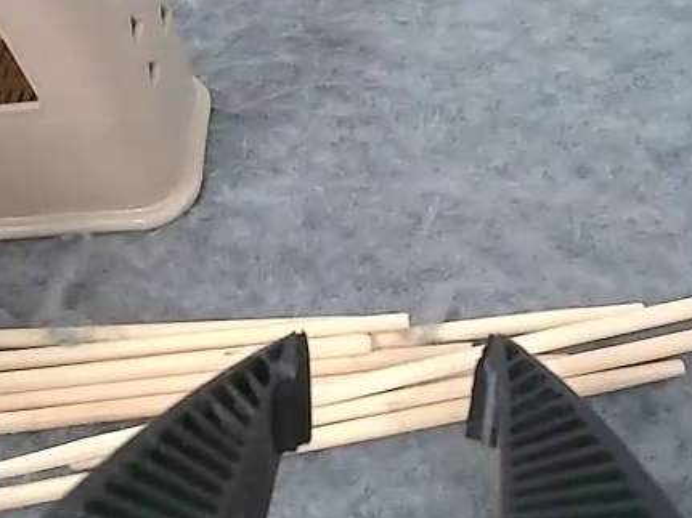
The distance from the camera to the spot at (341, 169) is 23 cm.
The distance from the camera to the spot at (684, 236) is 20 cm.
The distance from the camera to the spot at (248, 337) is 20 cm.
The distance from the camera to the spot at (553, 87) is 23 cm.
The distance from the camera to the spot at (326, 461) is 18 cm.
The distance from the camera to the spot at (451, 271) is 21 cm.
